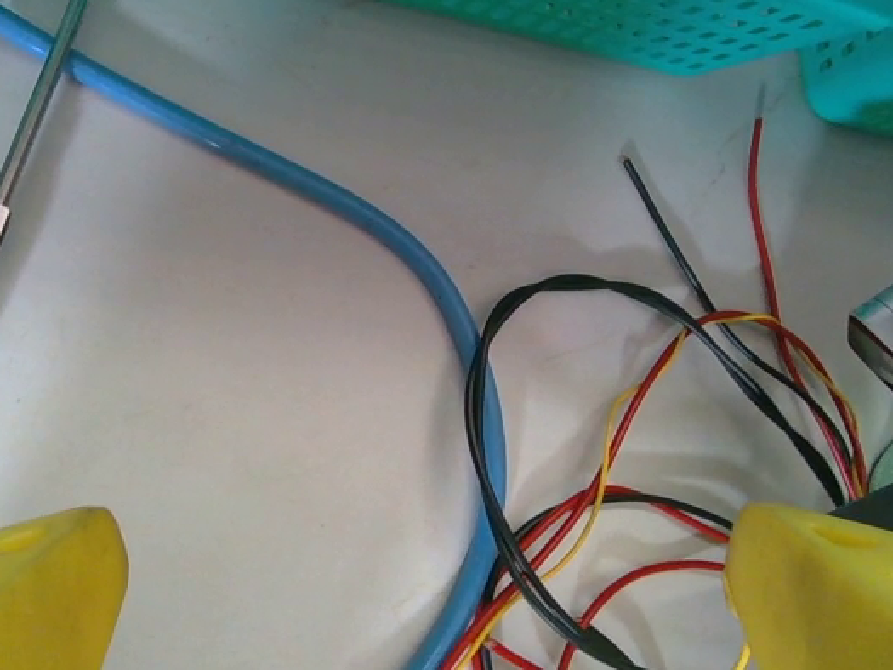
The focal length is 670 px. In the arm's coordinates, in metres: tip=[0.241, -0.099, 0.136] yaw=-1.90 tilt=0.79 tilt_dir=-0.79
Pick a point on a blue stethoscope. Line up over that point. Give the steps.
Blue stethoscope: at (218, 143)
Where the gripper would land: (260, 498)
Error right in the image ≈ -0.020 m
Error up in the image ≈ 0.111 m
Image right, in the arm's axes = (cos(yaw), sin(yaw)) = (cos(-1.90), sin(-1.90)) = (-0.323, -0.946)
Image up, in the arm's axes = (-sin(yaw), cos(yaw)) = (0.946, -0.323)
Move = error right × image right + error up × image up = -0.020 × (-0.323, -0.946) + 0.111 × (0.946, -0.323) = (0.111, -0.017) m
New position = tip + move = (0.241, -0.099) + (0.111, -0.017) = (0.352, -0.116) m
Length of the move = √(0.111² + (-0.017)²) = 0.112 m
Lined up already (within 0.02 m)? 0.112 ≥ 0.02, so no
